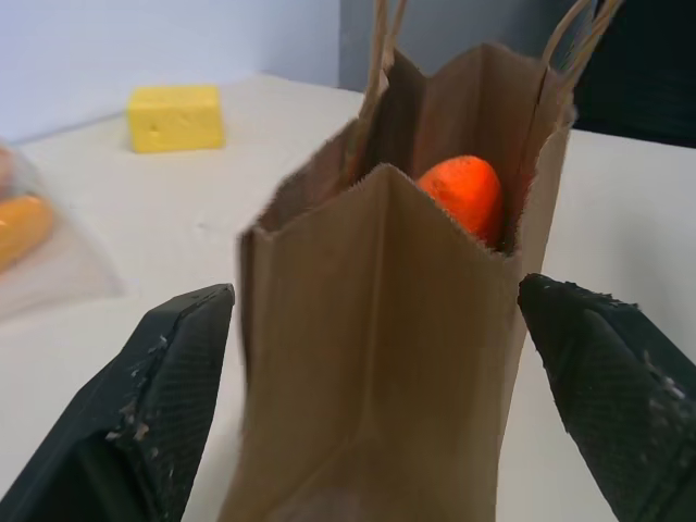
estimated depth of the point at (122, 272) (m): 0.30
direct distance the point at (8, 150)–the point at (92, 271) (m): 0.14
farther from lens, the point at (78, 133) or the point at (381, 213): point at (78, 133)
